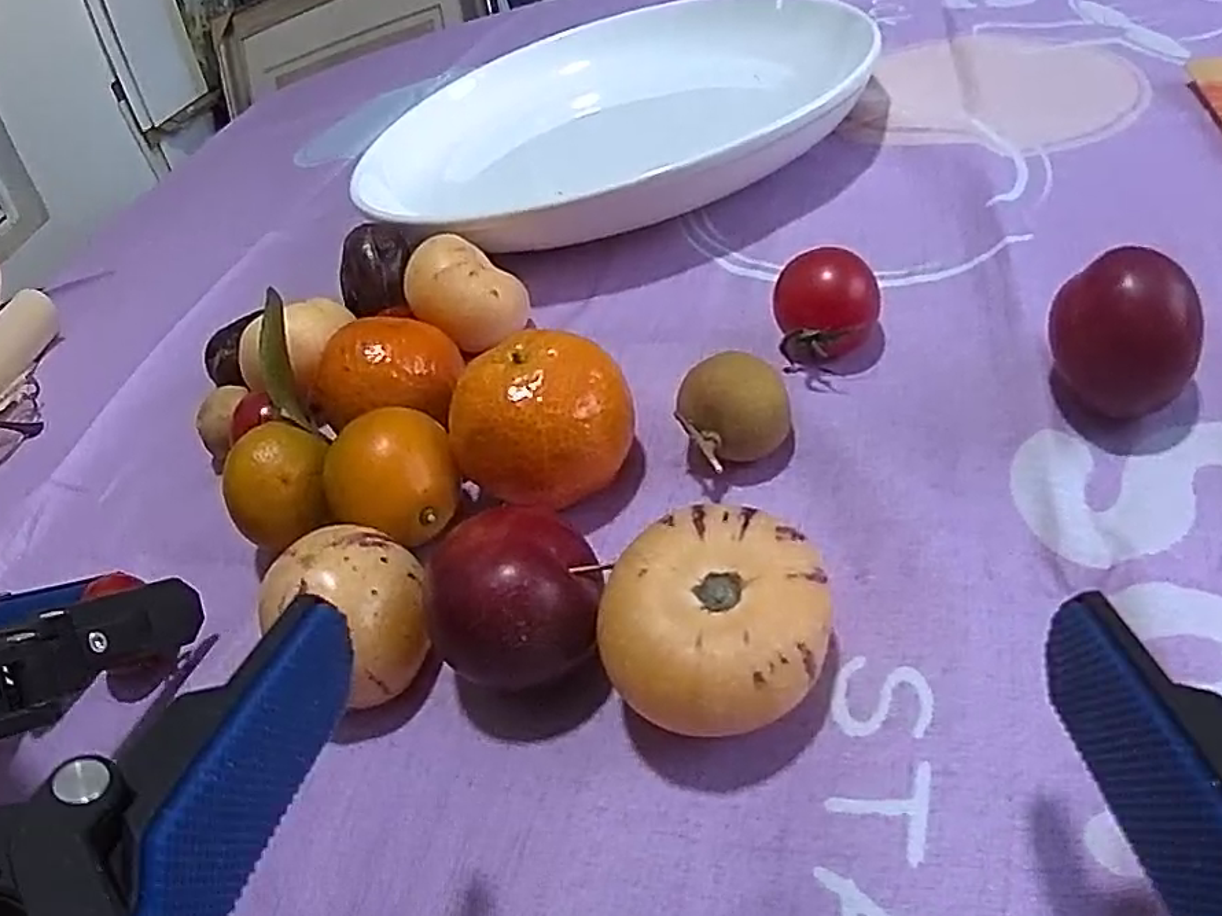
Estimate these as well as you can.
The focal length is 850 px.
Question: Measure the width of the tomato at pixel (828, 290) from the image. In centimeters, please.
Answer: That'd be about 3.0 cm.

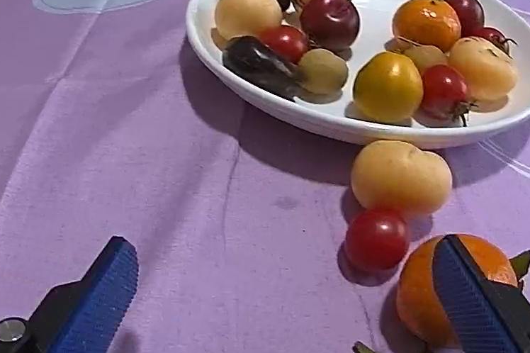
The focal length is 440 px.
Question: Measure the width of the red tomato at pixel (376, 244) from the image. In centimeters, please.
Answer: That'd be about 2.6 cm.

